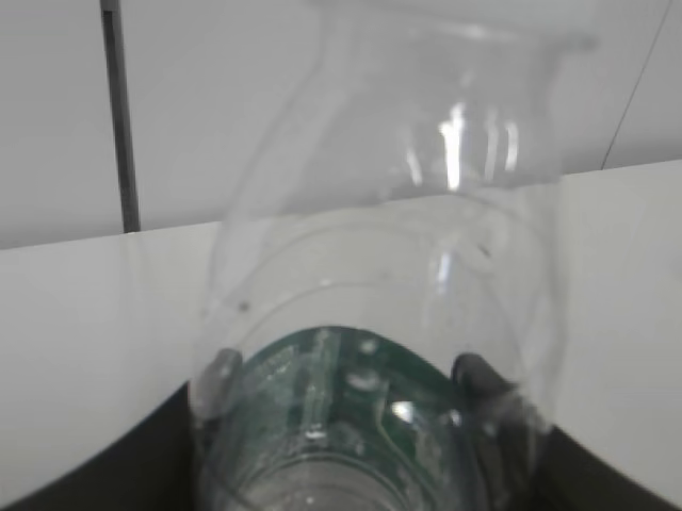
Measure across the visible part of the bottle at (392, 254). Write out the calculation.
True size ≈ 19.8 cm
Edge pixels: (217, 241), (557, 267)
Size in pixels = sqrt((557 - 217)^2 + (267 - 241)^2) = 341 px
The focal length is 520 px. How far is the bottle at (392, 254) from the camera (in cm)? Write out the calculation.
Depth = focal length * true size / size in pixels = 520 * 19.8 / 341 = 30.2 cm
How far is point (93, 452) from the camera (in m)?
0.172
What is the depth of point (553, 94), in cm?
40.5
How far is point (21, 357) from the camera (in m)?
0.201
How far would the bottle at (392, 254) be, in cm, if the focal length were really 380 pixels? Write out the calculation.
Depth = focal length * true size / size in pixels = 380 * 19.8 / 341 = 22.1 cm
